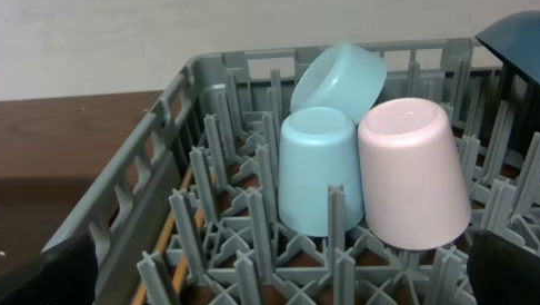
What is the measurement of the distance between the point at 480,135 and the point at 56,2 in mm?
635

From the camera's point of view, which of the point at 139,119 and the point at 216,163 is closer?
the point at 216,163

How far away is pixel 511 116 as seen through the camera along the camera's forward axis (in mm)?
308

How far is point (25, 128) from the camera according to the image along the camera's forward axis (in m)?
0.560

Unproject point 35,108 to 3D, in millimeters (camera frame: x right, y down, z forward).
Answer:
(-398, -75, 622)

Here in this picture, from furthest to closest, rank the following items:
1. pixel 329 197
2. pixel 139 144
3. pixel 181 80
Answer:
pixel 181 80, pixel 139 144, pixel 329 197

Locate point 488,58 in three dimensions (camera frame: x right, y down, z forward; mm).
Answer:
(276, -118, 435)

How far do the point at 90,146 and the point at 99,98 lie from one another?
166 mm

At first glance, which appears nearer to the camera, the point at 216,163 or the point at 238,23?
the point at 216,163

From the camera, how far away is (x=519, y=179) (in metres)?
0.284

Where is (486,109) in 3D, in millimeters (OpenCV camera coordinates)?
(241, -47, 387)

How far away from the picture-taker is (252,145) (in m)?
0.428

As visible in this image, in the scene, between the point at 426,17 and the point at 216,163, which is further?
the point at 426,17

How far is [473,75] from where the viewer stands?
440 mm

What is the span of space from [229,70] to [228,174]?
16.0cm

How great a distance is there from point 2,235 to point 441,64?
0.515 metres

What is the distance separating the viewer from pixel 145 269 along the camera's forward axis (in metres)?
0.197

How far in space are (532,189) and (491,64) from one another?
223 mm

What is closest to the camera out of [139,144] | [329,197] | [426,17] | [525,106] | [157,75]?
[329,197]

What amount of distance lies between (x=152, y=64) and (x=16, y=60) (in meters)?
0.237

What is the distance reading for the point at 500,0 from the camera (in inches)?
20.73

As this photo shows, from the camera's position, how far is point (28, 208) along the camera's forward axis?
1.278ft

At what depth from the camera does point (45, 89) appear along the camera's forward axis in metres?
0.652
